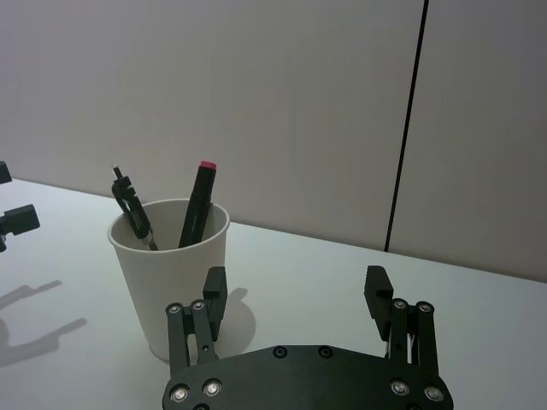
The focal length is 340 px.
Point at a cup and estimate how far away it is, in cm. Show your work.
Pixel: (167, 275)
Edges: (130, 292), (224, 257)
Apparent size = √((224 - 130)² + (292 - 257)²) = 100 px
Real size ≈ 7.3 cm
Depth = focal length · real size / apparent size = 340 · 7.3 / 100 = 24.8 cm
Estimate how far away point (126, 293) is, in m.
0.354
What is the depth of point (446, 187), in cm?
38.8
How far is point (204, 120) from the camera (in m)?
0.469
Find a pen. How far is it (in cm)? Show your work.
Pixel: (200, 198)
Edges: (189, 203), (209, 208)
Apparent size = √((209 - 189)² + (208 - 203)²) = 21 px
Real size ≈ 1.5 cm
Depth = focal length · real size / apparent size = 340 · 1.5 / 21 = 24.3 cm
